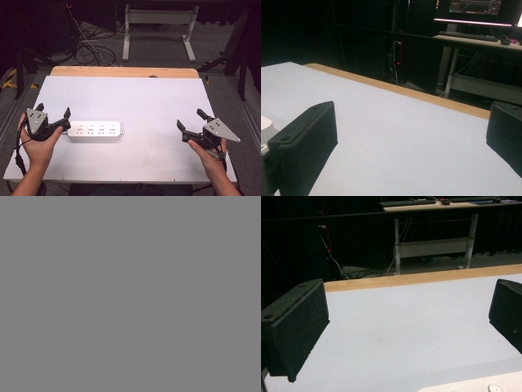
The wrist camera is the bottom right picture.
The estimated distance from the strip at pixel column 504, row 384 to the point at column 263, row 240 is 138 centimetres.
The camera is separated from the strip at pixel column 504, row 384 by 19 centimetres.
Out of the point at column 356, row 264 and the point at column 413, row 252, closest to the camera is the point at column 413, row 252.
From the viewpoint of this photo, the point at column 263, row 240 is 111 centimetres away.
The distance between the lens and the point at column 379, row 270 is 228 centimetres.
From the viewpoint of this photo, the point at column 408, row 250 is 185 centimetres away.
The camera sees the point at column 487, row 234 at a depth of 241 centimetres.
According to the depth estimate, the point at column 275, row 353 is 6 centimetres from the camera.
